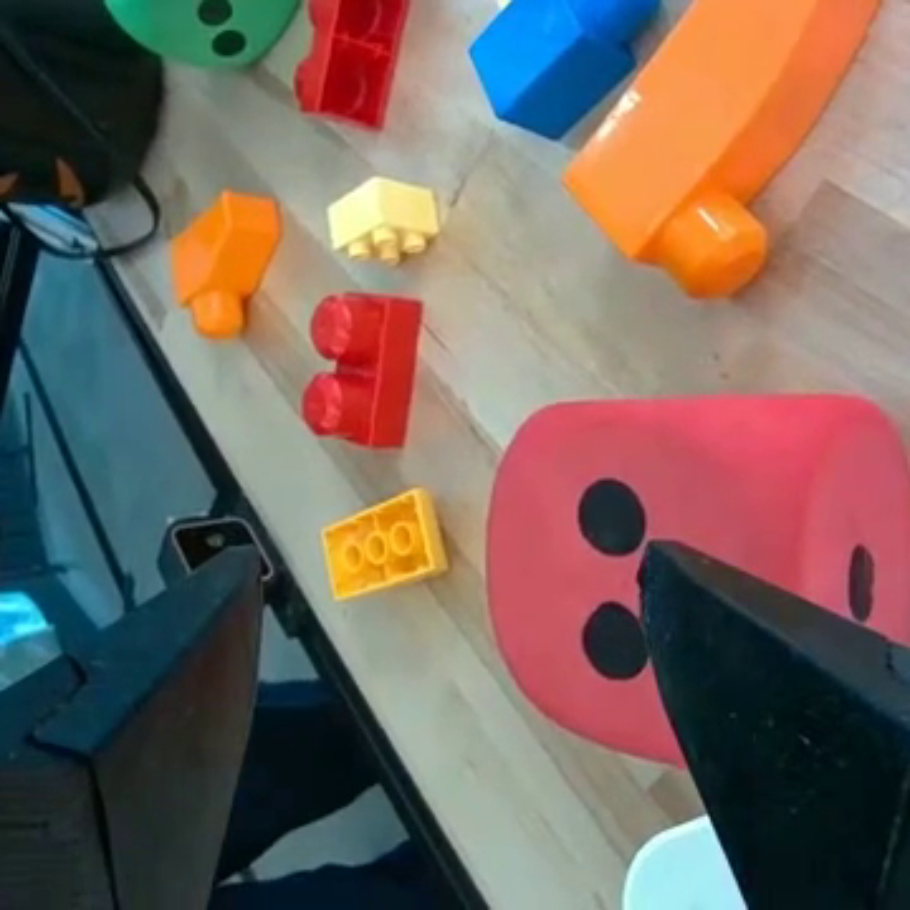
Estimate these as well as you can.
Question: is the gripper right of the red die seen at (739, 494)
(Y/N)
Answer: N

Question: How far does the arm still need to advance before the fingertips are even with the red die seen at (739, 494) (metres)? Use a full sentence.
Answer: The along-axis distance from the fingertips to the red die seen at (739, 494) works out to 0.056 m.

